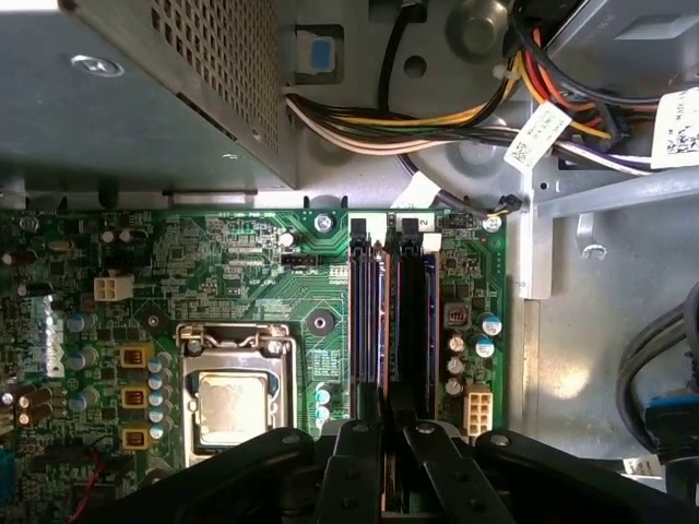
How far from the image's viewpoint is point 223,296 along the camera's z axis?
0.190m

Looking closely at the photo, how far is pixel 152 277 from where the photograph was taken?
0.628ft

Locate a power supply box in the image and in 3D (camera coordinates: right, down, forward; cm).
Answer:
(143, 98), at (-3.5, -2.9, 7.3)

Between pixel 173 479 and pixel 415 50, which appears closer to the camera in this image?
pixel 173 479

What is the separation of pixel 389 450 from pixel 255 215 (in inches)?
4.39

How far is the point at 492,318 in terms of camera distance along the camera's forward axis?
0.179 meters

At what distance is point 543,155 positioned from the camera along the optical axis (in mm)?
172

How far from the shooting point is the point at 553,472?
0.090 meters

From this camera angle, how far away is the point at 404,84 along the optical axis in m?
0.193

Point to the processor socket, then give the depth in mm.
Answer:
(230, 405), 188 mm

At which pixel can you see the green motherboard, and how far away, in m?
[252,284], 0.190 m

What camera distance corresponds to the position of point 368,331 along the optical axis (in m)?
0.161

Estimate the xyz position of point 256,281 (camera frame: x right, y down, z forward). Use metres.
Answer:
(-0.041, 0.006, 0.190)

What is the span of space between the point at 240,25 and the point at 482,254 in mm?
128

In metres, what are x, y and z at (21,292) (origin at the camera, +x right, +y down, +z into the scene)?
(-0.140, 0.011, 0.181)

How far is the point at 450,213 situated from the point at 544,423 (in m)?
0.112

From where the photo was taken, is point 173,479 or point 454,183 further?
point 454,183

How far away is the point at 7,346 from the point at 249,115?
17.1 cm

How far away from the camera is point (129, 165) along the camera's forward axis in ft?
0.445

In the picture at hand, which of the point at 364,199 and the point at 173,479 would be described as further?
the point at 364,199
